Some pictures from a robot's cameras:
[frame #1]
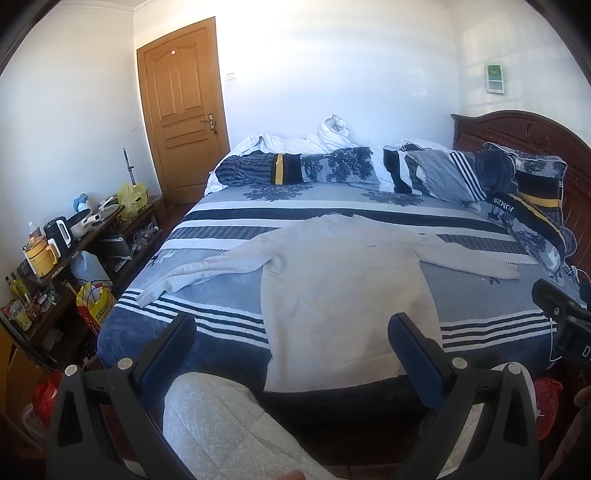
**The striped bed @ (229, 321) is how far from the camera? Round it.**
20in

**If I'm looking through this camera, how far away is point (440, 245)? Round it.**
27in

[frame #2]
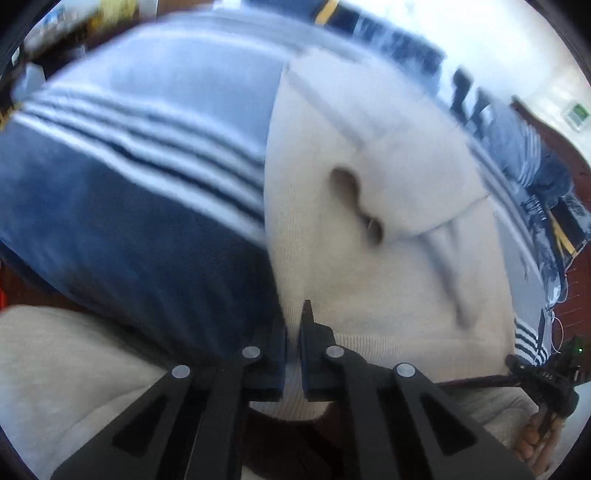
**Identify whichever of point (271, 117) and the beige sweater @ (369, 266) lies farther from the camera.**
point (271, 117)

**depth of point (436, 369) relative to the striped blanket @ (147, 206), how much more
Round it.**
1in

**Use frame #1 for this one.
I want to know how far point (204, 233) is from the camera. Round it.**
35in

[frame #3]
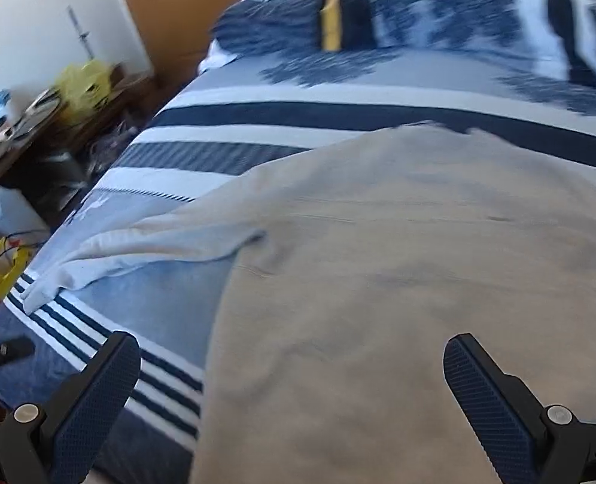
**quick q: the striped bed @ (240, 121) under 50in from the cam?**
yes

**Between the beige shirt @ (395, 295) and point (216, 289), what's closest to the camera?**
the beige shirt @ (395, 295)

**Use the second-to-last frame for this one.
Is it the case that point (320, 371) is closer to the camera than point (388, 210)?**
yes

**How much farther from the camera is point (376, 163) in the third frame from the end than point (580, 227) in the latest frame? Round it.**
28in

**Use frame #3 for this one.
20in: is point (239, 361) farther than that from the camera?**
no

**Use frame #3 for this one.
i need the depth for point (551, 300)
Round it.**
13in

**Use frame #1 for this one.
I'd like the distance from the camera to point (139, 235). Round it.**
61in

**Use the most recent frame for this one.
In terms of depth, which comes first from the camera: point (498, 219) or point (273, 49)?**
point (498, 219)

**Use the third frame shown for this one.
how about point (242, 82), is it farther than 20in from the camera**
yes

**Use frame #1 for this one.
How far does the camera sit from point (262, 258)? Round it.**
26in

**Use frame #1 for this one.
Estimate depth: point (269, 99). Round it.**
70in

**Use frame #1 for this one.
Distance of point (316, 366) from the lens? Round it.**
16in

